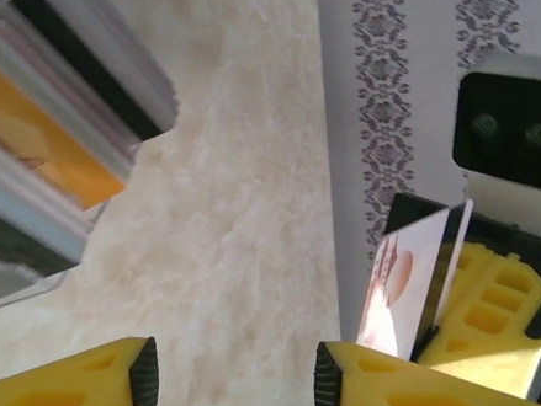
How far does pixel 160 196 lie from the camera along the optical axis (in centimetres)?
34.8

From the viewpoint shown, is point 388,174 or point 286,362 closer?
point 286,362

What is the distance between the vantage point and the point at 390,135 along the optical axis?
2.263 ft

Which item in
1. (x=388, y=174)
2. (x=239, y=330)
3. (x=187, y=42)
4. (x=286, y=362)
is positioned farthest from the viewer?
(x=388, y=174)

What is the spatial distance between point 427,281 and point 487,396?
5.6 centimetres

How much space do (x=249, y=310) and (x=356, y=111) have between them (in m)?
0.36

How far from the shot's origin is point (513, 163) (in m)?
0.18

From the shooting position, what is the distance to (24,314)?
0.801ft

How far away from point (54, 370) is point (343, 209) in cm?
67.4

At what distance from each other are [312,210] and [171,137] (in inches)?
12.08

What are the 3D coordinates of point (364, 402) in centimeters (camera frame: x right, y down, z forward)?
(1.3, 2.8, 6.9)

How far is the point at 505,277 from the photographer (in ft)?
0.55

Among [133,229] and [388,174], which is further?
[388,174]

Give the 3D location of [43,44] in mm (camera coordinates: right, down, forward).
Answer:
(-86, -60, 175)

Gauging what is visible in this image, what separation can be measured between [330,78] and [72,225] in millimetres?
567

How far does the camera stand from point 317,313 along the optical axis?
0.64 meters

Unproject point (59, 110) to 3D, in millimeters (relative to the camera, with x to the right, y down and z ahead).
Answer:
(-83, -37, 184)

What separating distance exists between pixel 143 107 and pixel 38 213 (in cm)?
6.4

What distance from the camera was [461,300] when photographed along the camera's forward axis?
154 mm

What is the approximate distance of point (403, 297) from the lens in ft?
0.38

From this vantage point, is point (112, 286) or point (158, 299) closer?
point (112, 286)

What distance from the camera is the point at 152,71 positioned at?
0.21m

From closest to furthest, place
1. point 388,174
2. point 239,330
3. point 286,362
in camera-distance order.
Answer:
1. point 239,330
2. point 286,362
3. point 388,174
